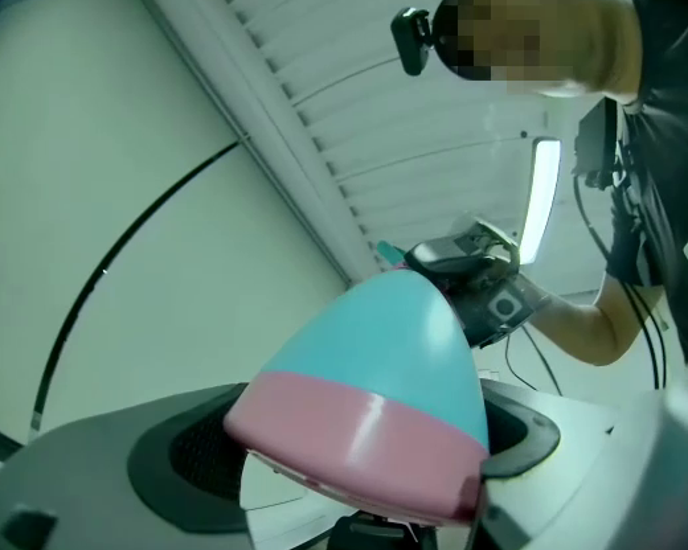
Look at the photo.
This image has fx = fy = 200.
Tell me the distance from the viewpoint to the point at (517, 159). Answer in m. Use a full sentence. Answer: Looking through the camera, the point at (517, 159) is about 1.220 metres away.
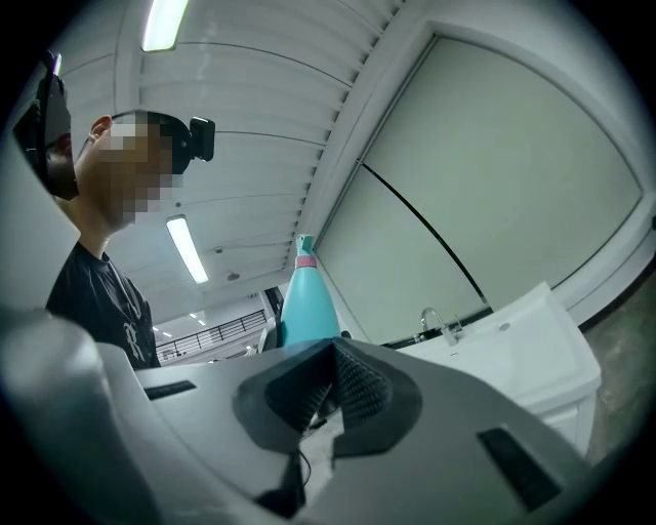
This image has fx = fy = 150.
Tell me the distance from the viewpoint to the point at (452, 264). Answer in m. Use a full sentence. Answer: Looking through the camera, the point at (452, 264) is about 1.226 metres away.
